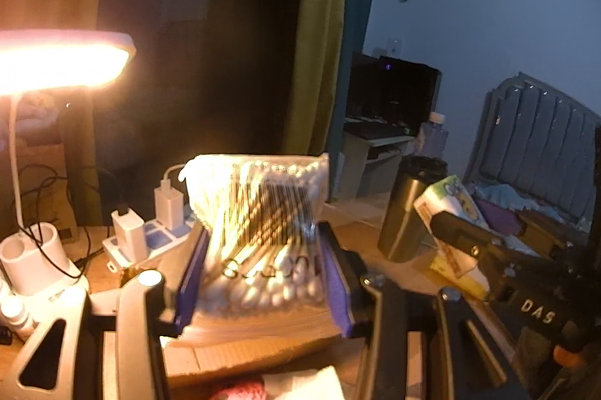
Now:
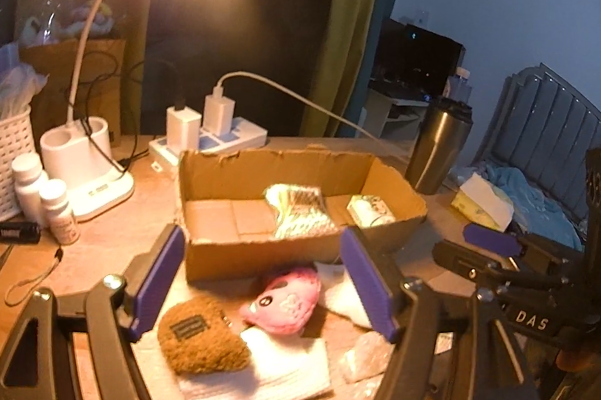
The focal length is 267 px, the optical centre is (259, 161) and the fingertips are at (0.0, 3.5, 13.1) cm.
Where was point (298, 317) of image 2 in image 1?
out of view
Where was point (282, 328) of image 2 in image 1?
out of view
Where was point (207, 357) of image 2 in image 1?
out of view
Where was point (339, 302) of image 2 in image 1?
out of view
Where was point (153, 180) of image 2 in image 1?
[108, 281]
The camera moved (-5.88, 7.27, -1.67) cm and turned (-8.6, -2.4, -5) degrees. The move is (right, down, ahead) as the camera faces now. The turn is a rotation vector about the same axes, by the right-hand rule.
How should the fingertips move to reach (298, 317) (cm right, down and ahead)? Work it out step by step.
Match in image 1: out of view, so can't triangulate
Depth by eye ≈ 17.3 cm
Right of the camera ≈ 2.8 cm
Down from the camera ≈ 11.6 cm
Offset = (right, down, depth) - fingertips = (2.8, 11.6, 17.3) - (0.0, 3.5, 13.1) = (2.8, 8.1, 4.2) cm
Would the fingertips close on that exact spot? no
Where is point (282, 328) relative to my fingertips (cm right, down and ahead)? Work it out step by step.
Match in image 1: out of view, so can't triangulate
Depth by eye ≈ 16.6 cm
Right of the camera ≈ 1.6 cm
Down from the camera ≈ 12.1 cm
Offset = (right, down, depth) - fingertips = (1.6, 12.1, 16.6) - (0.0, 3.5, 13.1) = (1.6, 8.6, 3.5) cm
Would the fingertips close on that exact spot? no
